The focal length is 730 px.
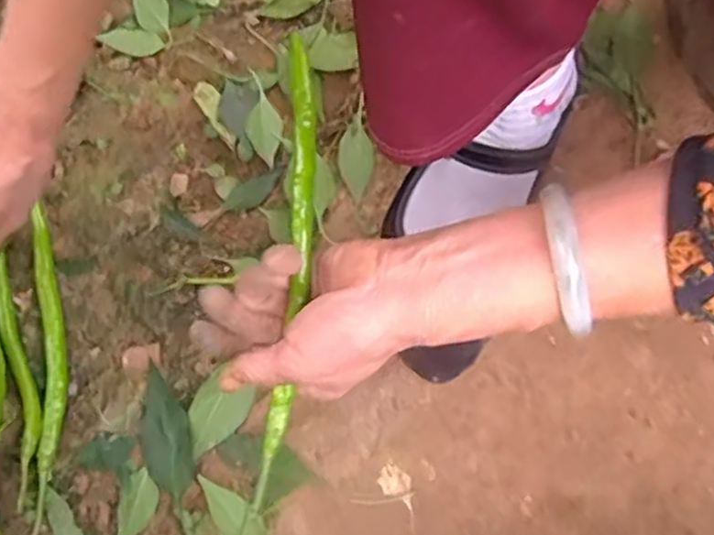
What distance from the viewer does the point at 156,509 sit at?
53.3cm

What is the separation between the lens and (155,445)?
54.1cm

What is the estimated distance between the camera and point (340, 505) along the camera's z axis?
0.49 metres

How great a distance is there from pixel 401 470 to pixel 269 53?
0.35 metres

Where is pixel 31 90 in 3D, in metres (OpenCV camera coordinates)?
(-0.196, -0.107, 0.422)

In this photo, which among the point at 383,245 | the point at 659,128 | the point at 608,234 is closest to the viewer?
the point at 608,234

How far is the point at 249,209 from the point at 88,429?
216mm

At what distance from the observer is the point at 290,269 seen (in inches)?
15.65

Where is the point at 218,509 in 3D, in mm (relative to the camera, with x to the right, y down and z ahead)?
(-97, 168, 500)

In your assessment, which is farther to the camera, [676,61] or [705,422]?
[676,61]

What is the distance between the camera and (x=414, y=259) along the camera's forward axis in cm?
36.7

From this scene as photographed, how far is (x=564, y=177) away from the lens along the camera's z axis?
0.54 m

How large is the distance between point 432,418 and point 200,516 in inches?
7.16

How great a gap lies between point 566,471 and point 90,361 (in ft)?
1.20

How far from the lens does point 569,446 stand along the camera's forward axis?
1.615 feet

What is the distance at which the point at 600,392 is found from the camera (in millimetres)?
498

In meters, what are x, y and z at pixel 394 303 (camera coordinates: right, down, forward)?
(0.018, 0.018, 0.361)

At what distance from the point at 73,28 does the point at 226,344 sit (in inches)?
8.08

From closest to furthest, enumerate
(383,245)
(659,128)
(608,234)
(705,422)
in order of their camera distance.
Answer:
(608,234), (383,245), (705,422), (659,128)

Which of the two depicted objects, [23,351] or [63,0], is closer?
[63,0]

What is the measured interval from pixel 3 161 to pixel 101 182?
15.5cm

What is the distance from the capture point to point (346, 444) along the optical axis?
49.0 cm

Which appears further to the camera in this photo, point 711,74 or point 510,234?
point 711,74
